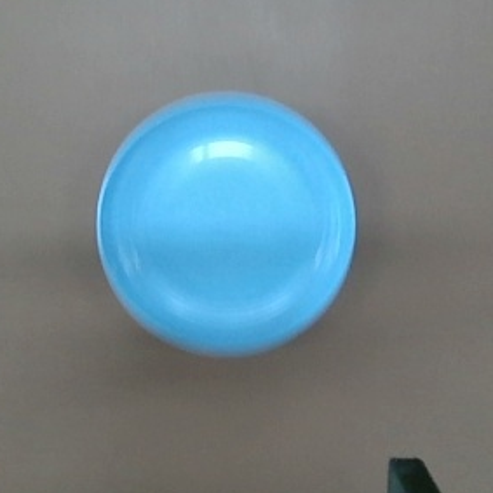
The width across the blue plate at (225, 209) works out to 20 cm.
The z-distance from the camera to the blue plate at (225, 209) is 53 cm.
